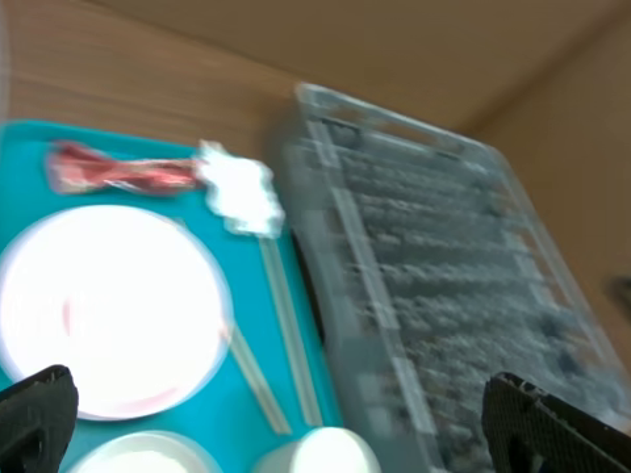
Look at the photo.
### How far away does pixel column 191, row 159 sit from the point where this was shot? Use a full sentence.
The camera is separated from pixel column 191, row 159 by 16.4 in.

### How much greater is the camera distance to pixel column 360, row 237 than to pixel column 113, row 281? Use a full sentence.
Compared with pixel column 113, row 281, pixel column 360, row 237 is farther from the lens by 3.9 in.

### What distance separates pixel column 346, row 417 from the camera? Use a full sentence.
The depth of pixel column 346, row 417 is 17.3 in.

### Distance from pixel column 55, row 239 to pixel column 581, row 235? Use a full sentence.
Pixel column 581, row 235 and pixel column 55, row 239 sit about 37.0 in from each other.

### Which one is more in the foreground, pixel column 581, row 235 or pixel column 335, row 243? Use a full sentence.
Between pixel column 581, row 235 and pixel column 335, row 243, the lens is nearest to pixel column 335, row 243.

